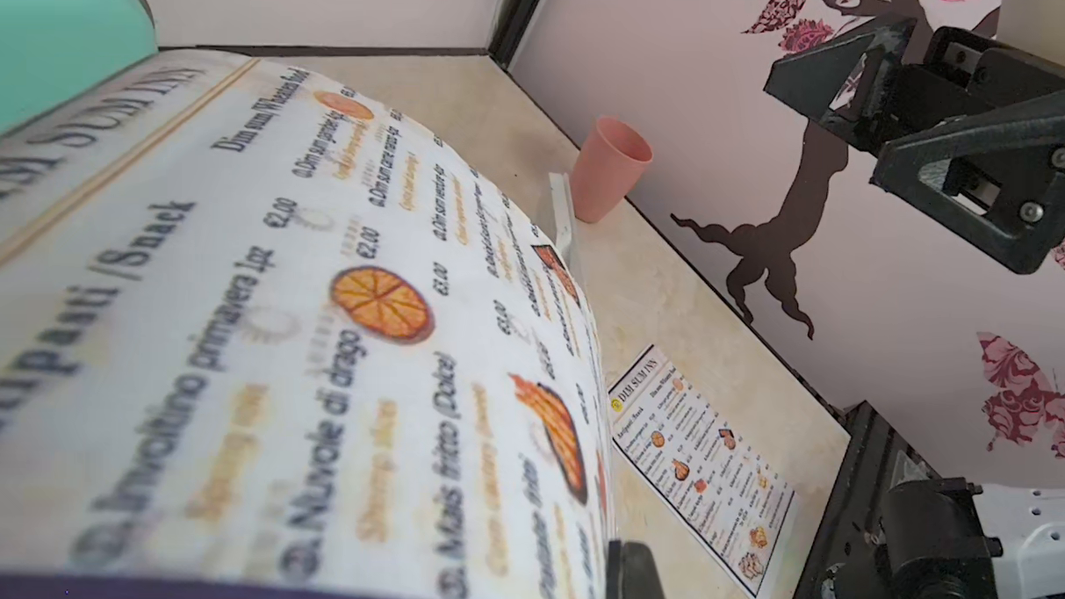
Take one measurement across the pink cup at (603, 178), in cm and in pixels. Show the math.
Physical size ≈ 12.1 cm
Edges: (582, 220), (631, 127)
Size in pixels = √((631 − 582)² + (220 − 127)²) = 105 px
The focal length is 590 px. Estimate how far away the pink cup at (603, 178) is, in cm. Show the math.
Distance from the camera = focal length × physical size / size in pixels = 590 × 12.1 / 105 = 68.0 cm
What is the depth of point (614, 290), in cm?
66.5
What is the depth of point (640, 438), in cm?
54.0
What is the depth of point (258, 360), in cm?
6.5
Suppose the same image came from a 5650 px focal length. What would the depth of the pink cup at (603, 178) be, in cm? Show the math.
Distance from the camera = focal length × physical size / size in pixels = 5650 × 12.1 / 105 = 651.1 cm
